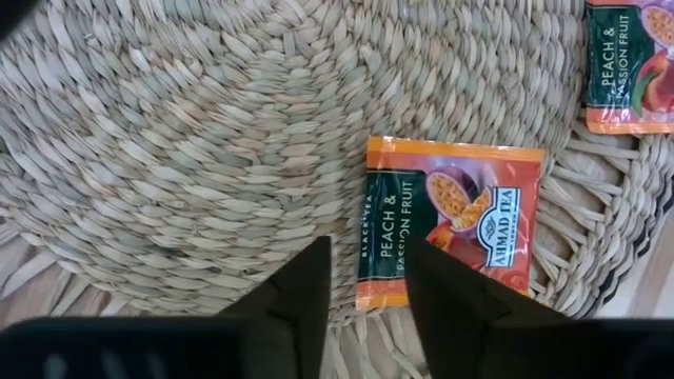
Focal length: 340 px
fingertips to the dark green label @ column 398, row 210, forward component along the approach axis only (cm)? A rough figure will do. Around 2cm.
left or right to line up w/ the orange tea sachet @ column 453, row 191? Right.
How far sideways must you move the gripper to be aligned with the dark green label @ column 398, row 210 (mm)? Right 11mm.
